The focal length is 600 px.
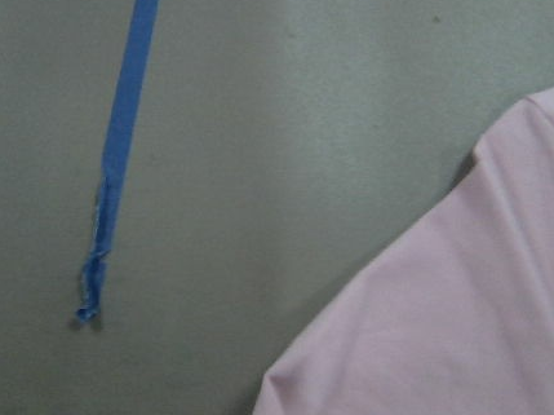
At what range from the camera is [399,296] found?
0.21m

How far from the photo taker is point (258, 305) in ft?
0.69

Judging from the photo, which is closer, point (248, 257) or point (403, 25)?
point (248, 257)

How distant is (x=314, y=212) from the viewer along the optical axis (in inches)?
8.79

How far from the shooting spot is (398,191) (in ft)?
0.75

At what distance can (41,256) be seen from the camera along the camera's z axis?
0.685ft

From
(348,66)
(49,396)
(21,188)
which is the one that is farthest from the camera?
(348,66)

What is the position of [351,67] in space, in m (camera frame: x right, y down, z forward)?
(0.030, -0.057, 0.245)

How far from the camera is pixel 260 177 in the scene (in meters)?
0.23

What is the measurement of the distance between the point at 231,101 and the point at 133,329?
0.311 feet

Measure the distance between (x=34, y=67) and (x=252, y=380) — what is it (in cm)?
14.8

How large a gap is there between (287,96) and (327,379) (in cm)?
10.8

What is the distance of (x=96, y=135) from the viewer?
226mm

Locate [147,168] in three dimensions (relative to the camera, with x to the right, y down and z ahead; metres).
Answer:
(-0.049, -0.015, 0.223)

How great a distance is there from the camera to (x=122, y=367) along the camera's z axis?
0.20m

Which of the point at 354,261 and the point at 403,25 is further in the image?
the point at 403,25

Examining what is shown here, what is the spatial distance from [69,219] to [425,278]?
0.13 metres

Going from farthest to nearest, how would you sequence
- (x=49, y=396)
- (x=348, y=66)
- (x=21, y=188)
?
(x=348, y=66) → (x=21, y=188) → (x=49, y=396)

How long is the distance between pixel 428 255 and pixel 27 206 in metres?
0.15

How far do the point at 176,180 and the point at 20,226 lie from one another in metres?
0.06

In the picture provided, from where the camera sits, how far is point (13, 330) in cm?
20.0

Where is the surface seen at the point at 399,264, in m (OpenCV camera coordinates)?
(0.043, 0.020, 0.219)

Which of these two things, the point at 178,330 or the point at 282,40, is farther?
the point at 282,40
